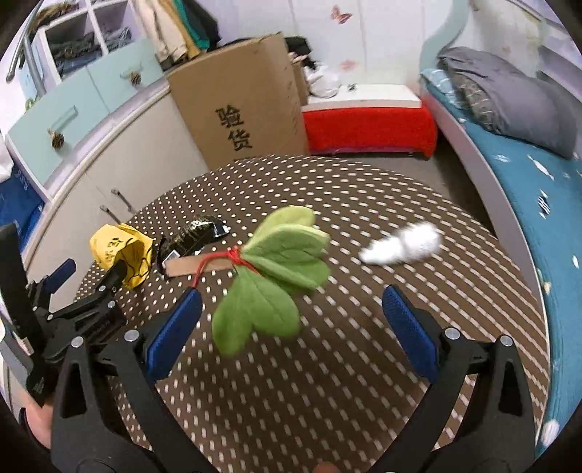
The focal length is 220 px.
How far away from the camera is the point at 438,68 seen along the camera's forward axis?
90.8cm

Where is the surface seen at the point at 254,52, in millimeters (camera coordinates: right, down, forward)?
(-125, -571, 581)

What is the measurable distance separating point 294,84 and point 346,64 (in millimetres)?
518

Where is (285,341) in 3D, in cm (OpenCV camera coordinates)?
(-0.5, 8.0, 13.9)

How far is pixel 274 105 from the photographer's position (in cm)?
76.3

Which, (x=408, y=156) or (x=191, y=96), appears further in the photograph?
(x=408, y=156)

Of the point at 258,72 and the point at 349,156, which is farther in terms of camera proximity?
the point at 349,156

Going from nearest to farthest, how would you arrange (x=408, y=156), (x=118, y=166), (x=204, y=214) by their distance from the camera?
(x=204, y=214)
(x=118, y=166)
(x=408, y=156)

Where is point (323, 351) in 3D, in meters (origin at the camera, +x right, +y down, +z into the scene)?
(0.020, 0.083, 0.129)

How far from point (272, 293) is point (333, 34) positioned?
145.3 centimetres

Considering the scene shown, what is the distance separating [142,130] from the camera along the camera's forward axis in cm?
62.6

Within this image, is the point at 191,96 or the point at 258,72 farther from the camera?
the point at 191,96

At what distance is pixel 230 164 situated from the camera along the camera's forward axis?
0.908 ft

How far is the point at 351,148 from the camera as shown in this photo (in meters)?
1.24

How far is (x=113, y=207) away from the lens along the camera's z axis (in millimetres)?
541

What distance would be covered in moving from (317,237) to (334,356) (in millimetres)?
80

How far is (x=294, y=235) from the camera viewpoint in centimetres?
14.8

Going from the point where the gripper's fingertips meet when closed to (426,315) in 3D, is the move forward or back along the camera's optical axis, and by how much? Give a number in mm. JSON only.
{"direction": "back", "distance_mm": 51}

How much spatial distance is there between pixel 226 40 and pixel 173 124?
76.2 cm

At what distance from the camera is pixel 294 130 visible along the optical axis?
34.17 inches

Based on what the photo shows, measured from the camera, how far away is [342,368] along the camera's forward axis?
119mm

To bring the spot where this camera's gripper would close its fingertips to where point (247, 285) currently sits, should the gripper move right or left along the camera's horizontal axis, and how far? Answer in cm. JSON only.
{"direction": "left", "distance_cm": 3.3}

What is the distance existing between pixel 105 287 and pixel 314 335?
165 mm

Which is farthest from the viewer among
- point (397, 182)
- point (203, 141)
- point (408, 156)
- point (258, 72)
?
point (408, 156)

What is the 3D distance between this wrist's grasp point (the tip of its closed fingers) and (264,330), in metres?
0.04

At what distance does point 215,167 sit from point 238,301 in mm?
1003

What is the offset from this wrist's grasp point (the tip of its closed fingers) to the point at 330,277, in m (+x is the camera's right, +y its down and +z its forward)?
(0.027, 0.003, 0.032)
